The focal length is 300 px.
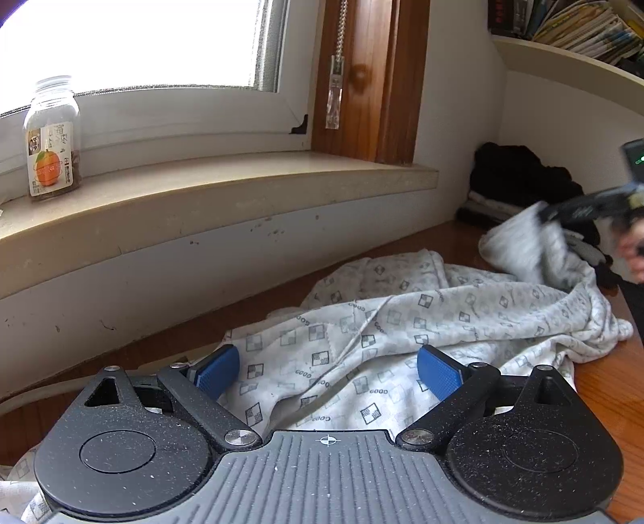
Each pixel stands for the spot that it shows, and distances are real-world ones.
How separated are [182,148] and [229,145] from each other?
0.177 feet

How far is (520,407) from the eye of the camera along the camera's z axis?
0.07 m

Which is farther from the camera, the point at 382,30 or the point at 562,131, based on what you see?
the point at 562,131

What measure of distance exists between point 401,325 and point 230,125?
0.26 meters

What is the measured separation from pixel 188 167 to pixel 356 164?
153mm

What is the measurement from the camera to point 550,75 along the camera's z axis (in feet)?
1.62

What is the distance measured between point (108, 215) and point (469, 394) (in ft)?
0.54

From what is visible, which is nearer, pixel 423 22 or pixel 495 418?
pixel 495 418

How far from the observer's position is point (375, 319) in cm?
18.3

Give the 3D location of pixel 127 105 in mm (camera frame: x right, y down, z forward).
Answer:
(-173, -144, 189)

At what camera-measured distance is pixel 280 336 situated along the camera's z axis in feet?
0.55

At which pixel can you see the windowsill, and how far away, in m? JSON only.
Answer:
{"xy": [201, 202], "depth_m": 0.154}

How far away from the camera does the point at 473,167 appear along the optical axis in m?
0.61

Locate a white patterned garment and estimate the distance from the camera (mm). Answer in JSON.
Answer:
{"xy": [403, 323], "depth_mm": 187}

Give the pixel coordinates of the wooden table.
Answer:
(612, 387)

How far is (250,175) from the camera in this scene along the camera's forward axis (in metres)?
0.18

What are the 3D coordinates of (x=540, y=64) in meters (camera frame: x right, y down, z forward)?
(0.517, -0.502, 0.459)

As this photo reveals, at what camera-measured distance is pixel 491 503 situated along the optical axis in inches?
1.52

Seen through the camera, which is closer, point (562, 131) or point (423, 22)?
point (423, 22)

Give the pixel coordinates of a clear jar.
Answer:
(52, 137)

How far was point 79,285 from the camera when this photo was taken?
14.1 centimetres
